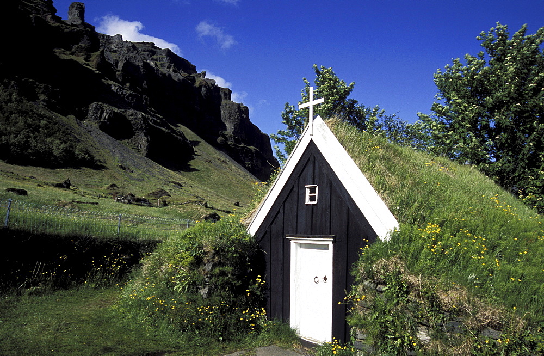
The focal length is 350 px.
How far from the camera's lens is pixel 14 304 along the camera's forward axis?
1017 centimetres

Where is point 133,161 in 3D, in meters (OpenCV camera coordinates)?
(-30.06, -3.60, 75.44)

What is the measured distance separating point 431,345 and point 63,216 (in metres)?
13.9

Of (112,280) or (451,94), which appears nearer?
(112,280)

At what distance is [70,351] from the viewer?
736 centimetres

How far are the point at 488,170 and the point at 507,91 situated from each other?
3.86 metres

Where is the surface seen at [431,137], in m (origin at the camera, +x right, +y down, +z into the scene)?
(9.00, -2.28, 19.58)

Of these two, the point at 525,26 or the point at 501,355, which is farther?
the point at 525,26

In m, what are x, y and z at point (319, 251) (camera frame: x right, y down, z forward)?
(1.14, 1.76, 8.34)

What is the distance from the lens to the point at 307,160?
29.2ft

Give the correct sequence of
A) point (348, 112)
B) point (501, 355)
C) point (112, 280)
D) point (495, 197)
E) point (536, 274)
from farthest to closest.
point (348, 112), point (112, 280), point (495, 197), point (536, 274), point (501, 355)

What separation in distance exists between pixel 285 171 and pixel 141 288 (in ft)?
18.6

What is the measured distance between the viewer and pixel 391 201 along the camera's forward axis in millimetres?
7883

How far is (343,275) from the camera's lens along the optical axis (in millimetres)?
7531

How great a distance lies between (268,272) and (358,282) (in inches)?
117

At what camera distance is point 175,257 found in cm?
955

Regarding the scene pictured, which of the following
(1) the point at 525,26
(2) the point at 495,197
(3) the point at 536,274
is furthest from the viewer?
(1) the point at 525,26

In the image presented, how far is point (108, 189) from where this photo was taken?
51188 millimetres

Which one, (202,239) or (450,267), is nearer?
(450,267)

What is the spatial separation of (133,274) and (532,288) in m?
12.9

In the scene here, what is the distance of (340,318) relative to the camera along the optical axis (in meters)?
7.39

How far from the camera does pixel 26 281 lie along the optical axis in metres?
11.3

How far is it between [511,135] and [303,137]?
1393 cm
